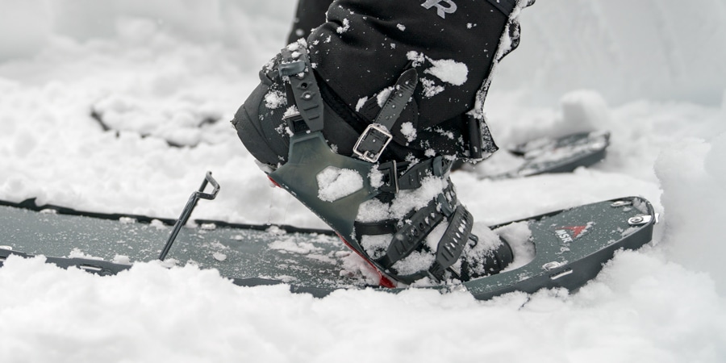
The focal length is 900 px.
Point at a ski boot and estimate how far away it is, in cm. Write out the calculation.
Position in the image: (364, 183)
Opposite edges: (257, 89), (482, 275)
Size in pixels = √((482 − 257)² + (275 − 89)²) = 292 px
Physical size ≈ 29.4 cm
Distance = focal length × physical size ÷ size in pixels = 900 × 29.4 ÷ 292 = 90.6 cm
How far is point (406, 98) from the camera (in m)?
0.883
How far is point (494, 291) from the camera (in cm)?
86.2
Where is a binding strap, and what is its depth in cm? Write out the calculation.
Position in the image: (386, 118)
Opposite edges: (362, 159), (415, 68)
Size in pixels = √((415 − 362)² + (159 − 68)²) = 105 px
Physical size ≈ 10.2 cm
Distance = focal length × physical size ÷ size in pixels = 900 × 10.2 ÷ 105 = 87.4 cm
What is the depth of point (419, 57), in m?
0.882
